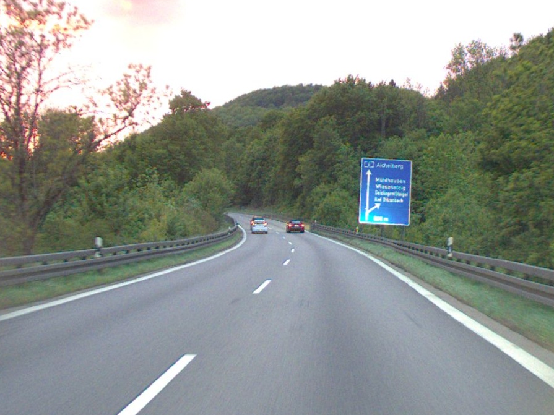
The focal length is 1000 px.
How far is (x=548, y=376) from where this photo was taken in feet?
34.5

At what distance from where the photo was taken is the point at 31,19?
47240 millimetres

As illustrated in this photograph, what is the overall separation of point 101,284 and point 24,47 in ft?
76.8

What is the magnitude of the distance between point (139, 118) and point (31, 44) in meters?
6.14

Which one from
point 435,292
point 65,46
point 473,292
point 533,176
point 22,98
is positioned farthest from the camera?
point 65,46

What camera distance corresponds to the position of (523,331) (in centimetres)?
1527

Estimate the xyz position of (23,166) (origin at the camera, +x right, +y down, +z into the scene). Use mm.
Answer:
(-12455, -1890, 50422)

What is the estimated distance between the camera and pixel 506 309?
677 inches

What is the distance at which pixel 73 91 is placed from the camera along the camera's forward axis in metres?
51.5

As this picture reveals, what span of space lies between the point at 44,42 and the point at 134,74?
601cm

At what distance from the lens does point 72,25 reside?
163ft

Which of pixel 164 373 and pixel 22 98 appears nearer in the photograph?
pixel 164 373

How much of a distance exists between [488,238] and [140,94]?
19.6m

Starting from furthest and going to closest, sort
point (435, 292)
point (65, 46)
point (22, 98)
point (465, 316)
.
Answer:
point (65, 46), point (22, 98), point (435, 292), point (465, 316)

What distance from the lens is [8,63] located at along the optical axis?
46090 millimetres

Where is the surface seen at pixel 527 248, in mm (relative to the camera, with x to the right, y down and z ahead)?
(10393, 1601, 40766)

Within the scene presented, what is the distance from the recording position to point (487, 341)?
45.0 feet

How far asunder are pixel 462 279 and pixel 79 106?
3234 centimetres

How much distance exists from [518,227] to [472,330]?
29588mm

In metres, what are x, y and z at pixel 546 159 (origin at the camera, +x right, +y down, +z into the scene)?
(11.29, -1.92, 41.30)

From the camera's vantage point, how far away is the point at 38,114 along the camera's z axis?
50.5m

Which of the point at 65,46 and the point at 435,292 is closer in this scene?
the point at 435,292
